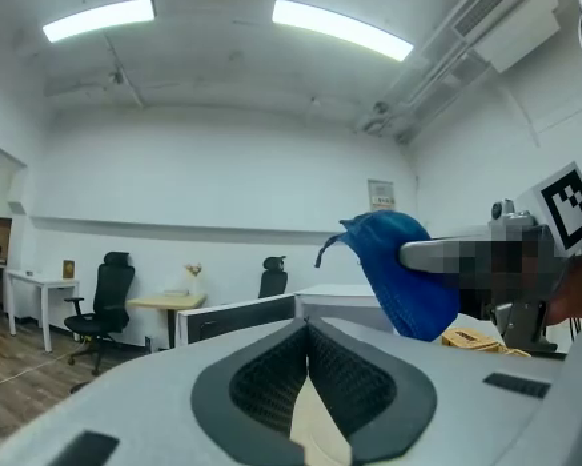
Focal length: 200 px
the spot at pixel (283, 192) distance from viewpoint	2.35 m
the spot at pixel (252, 345) to the spot at pixel (205, 326) straight line	0.36 m
range the spot at pixel (445, 61) to the spot at pixel (283, 192)	2.45 m
the spot at pixel (445, 61) vs the spot at pixel (121, 127) nearer camera	The spot at pixel (445, 61)
the spot at pixel (252, 345) distance from lens	0.08 m
the spot at pixel (409, 85) camera distance	1.94 m
straight-line distance the spot at pixel (409, 85) to the spot at pixel (248, 135)	2.18 m
estimated depth of the spot at pixel (248, 135)	2.36 m
